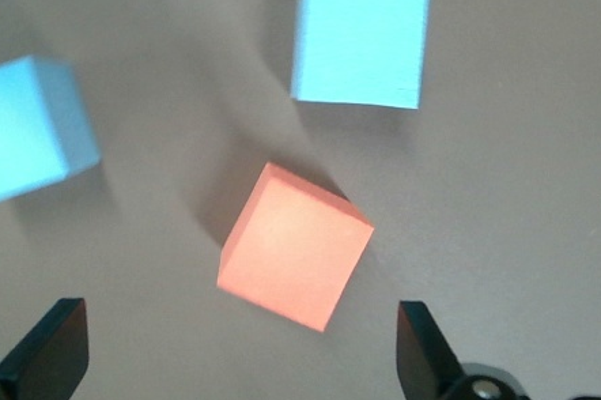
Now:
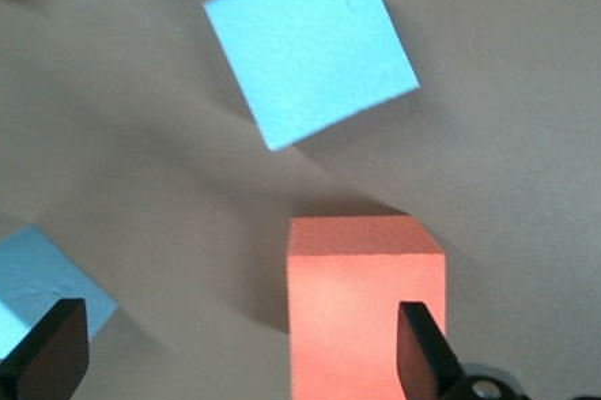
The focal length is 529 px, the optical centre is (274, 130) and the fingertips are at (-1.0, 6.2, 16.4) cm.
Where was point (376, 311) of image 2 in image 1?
[311, 246]
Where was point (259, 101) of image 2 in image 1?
[311, 62]
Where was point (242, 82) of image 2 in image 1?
[306, 44]
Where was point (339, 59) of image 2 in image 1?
[377, 64]
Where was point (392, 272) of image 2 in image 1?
[334, 225]
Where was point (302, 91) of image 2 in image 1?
[343, 72]
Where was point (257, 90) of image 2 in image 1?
[314, 55]
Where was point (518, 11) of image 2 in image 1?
[494, 102]
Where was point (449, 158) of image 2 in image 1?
[397, 176]
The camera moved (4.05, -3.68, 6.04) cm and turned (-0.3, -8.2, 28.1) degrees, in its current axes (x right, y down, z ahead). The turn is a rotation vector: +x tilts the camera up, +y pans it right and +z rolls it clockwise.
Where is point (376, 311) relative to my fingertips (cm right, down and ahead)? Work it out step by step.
Same point in image 1: (311, 246)
Lens distortion: small
Without the rotation = (311, 246) rotated by (0.3, 8.2, -28.1) degrees = (437, 196)
Parallax in y = 196 - 311 = -115 px
Pixels from centre = 196 - 130 = 66 px
Depth = (focal length · move down - pixels from centre · move ahead) / parallax = (529 · (-3.68) - 66 · 6.04) / (-115) = (-1946.72 - 398.64) / (-115) = -2345.36 / (-115) = 20.4 cm
Right of the camera = (x - centre x) · depth / focal length = (376 - 274) · 20.4 / 529 = 3.9 cm
Down from the camera = (y - centre y) · depth / focal length = (311 - 130) · 20.4 / 529 = 7.0 cm
Offset = (right, down, depth) - fingertips = (3.9, 7.0, 20.4) - (-1.0, 6.2, 16.4) = (4.9, 0.8, 4.0) cm
Would the fingertips close on that exact spot? no
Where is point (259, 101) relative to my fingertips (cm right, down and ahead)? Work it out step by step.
Same point in image 1: (311, 62)
Lens distortion: small
Without the rotation = (311, 62) rotated by (0.3, 8.2, -28.1) degrees = (347, 30)
Parallax in x = 347 - 259 = 88 px
Pixels from centre = 347 - 274 = 73 px
Depth = (focal length · move right - pixels from centre · move ahead) / parallax = (529 · 4.05 - 73 · 6.04) / 88 = (2142.45 - 440.92) / 88 = 1701.53 / 88 = 19.3 cm
Right of the camera = (x - centre x) · depth / focal length = (259 - 274) · 19.3 / 529 = -0.5 cm
Down from the camera = (y - centre y) · depth / focal length = (101 - 130) · 19.3 / 529 = -1.1 cm
Offset = (right, down, depth) - fingertips = (-0.5, -1.1, 19.3) - (-1.0, 6.2, 16.4) = (0.5, -7.3, 2.9) cm
Would the fingertips close on that exact spot? no
